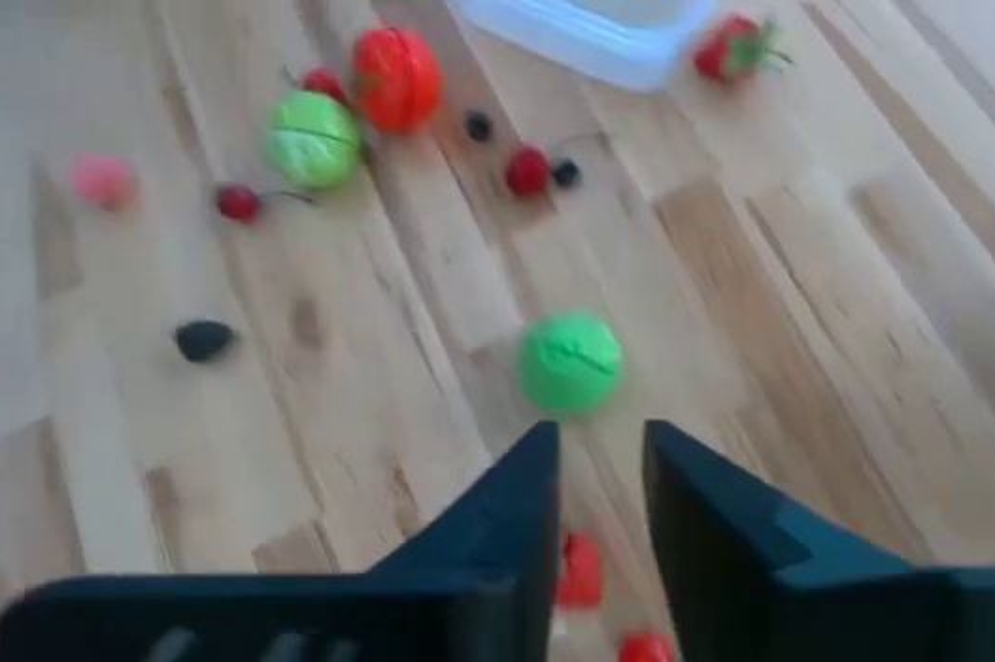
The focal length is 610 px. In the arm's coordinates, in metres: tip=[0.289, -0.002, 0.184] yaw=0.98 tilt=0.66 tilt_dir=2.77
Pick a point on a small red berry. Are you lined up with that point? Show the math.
Small red berry: at (527, 170)
Going straight down, the gripper lands at: (636, 493)
Error right in the picture ~ -0.051 m
Error up in the picture ~ 0.168 m
Picture right, in the arm's axes = (cos(yaw), sin(yaw)) = (cos(0.98), sin(0.98)) = (0.557, 0.830)
Picture up, in the arm's axes = (-sin(yaw), cos(yaw)) = (-0.830, 0.557)
Move = error right * picture right + error up * picture up = -0.051 * (0.557, 0.830) + 0.168 * (-0.830, 0.557) = (-0.168, 0.051) m
Target = tip + move = (0.289, -0.002) + (-0.168, 0.051) = (0.121, 0.049) m
Length of the move = sqrt((-0.168)**2 + 0.051**2) = 0.176 m
Lined up (within 0.02 m)? 0.176 >= 0.02, so no
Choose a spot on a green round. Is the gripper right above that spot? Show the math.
Green round: at (314, 144)
Going straight down, the gripper lands at: (636, 493)
Error right in the picture ~ -0.163 m
Error up in the picture ~ 0.180 m
Picture right, in the arm's axes = (cos(yaw), sin(yaw)) = (cos(0.98), sin(0.98)) = (0.557, 0.830)
Picture up, in the arm's axes = (-sin(yaw), cos(yaw)) = (-0.830, 0.557)
Move = error right * picture right + error up * picture up = -0.163 * (0.557, 0.830) + 0.180 * (-0.830, 0.557) = (-0.240, -0.035) m
Target = tip + move = (0.289, -0.002) + (-0.240, -0.035) = (0.049, -0.037) m
Length of the move = sqrt((-0.240)**2 + (-0.035)**2) = 0.243 m
Lined up (within 0.02 m)? 0.243 >= 0.02, so no
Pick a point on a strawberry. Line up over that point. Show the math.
Strawberry: at (737, 49)
Going straight down, the gripper lands at: (636, 493)
Error right in the picture ~ 0.062 m
Error up in the picture ~ 0.228 m
Picture right, in the arm's axes = (cos(yaw), sin(yaw)) = (cos(0.98), sin(0.98)) = (0.557, 0.830)
Picture up, in the arm's axes = (-sin(yaw), cos(yaw)) = (-0.830, 0.557)
Move = error right * picture right + error up * picture up = 0.062 * (0.557, 0.830) + 0.228 * (-0.830, 0.557) = (-0.155, 0.178) m
Target = tip + move = (0.289, -0.002) + (-0.155, 0.178) = (0.134, 0.176) m
Length of the move = sqrt((-0.155)**2 + 0.178**2) = 0.236 m
Already lined up (within 0.02 m)? 0.236 >= 0.02, so no
